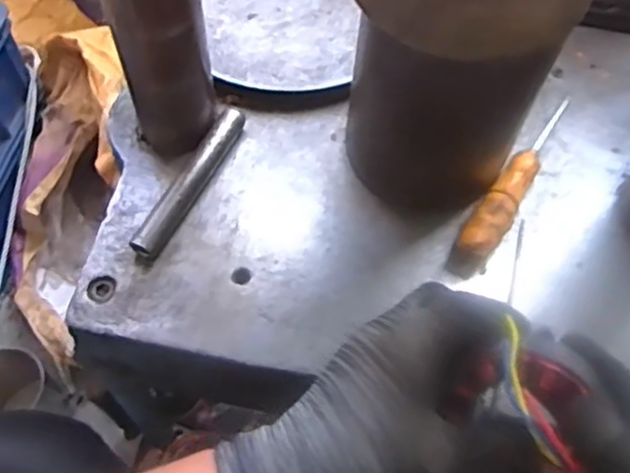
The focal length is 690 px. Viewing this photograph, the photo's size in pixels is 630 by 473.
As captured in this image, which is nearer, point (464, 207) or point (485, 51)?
point (485, 51)

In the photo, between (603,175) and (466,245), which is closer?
(466,245)

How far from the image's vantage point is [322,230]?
54.3 cm

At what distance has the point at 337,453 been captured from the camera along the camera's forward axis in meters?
0.347

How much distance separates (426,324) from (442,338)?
0.035ft

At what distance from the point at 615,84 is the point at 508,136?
0.183 m

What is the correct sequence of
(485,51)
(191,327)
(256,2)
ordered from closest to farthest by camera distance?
(485,51) < (191,327) < (256,2)

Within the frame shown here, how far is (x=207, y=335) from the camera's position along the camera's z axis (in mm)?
500

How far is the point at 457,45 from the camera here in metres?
0.369

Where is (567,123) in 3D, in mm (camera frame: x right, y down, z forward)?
(218, -97, 595)

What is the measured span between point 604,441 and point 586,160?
318mm

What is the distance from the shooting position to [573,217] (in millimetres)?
560

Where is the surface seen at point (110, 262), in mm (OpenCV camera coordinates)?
(-153, 19, 520)

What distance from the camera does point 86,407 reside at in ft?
2.964

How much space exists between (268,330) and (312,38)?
26.2cm

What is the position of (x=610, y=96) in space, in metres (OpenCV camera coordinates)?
(0.262, -0.124, 0.614)

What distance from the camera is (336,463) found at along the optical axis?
345mm

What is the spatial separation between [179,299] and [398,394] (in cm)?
21.5

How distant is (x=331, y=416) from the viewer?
1.164 ft

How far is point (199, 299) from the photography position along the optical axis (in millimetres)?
513

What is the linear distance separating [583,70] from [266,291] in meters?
0.350

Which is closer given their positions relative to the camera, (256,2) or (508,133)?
(508,133)

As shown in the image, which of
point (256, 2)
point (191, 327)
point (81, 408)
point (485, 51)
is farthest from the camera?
point (81, 408)
